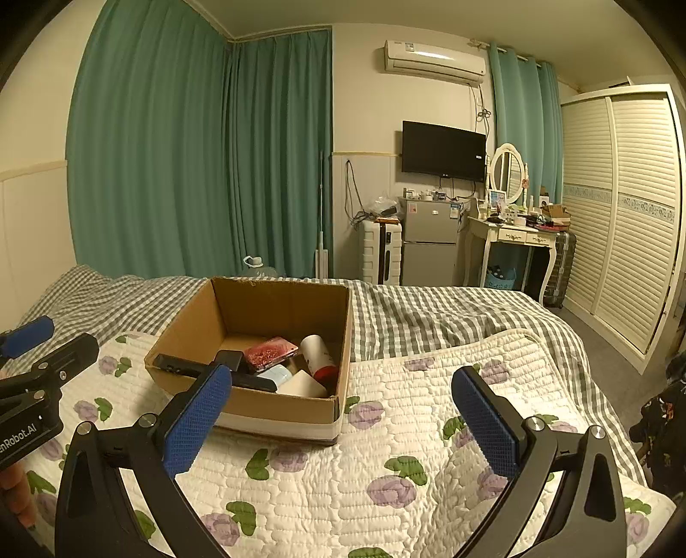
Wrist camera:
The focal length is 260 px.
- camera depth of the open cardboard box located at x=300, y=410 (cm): 22.7
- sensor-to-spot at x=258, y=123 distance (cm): 192.9
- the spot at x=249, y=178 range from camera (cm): 210.9
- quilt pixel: x=386, y=472
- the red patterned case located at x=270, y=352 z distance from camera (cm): 36.7
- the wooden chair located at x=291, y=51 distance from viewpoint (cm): Not in frame.
